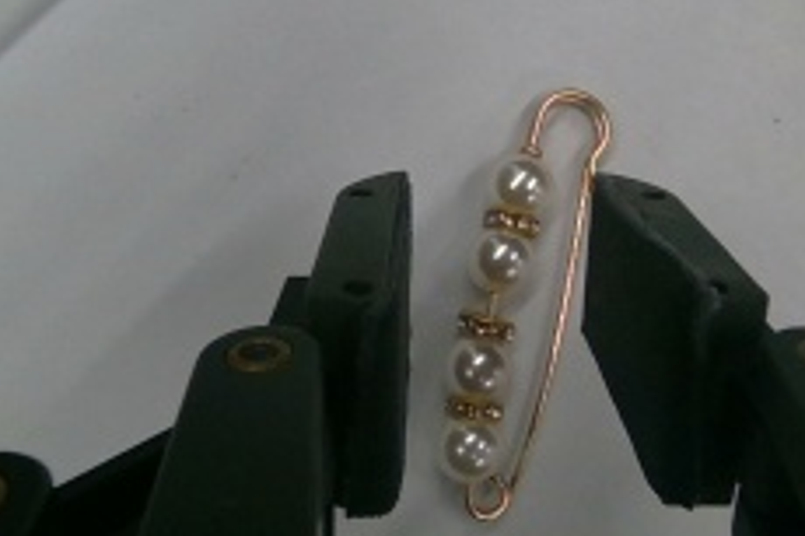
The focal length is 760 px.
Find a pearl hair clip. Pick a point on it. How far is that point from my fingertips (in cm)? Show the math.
Where the fingertips would meet: pixel (516, 245), depth ≈ 11.2 cm
Pearl hair clip: pixel (470, 450), depth ≈ 12.7 cm
Ahead = object depth − fingertip depth = 12.7 − 11.2 = 1.5 cm
Right of the fingertips ≈ -0.6 cm
Down from the fingertips ≈ 3.4 cm
Distance = √(ahead² + right² + down²) = √(1.5² + (-0.6)² + 3.4²) = 3.8 cm
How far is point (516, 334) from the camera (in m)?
0.14
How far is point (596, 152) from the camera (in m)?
0.14
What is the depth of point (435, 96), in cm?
14.0
